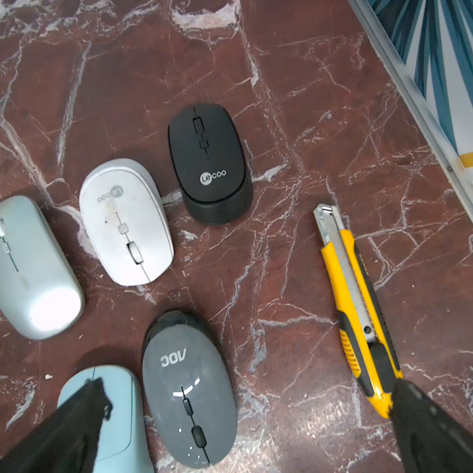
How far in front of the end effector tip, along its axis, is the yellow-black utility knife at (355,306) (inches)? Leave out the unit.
4.6
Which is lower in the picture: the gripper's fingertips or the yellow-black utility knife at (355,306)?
the gripper's fingertips
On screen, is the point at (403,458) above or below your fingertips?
below
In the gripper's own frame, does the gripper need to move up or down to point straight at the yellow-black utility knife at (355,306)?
down
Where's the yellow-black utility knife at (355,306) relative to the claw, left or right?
right
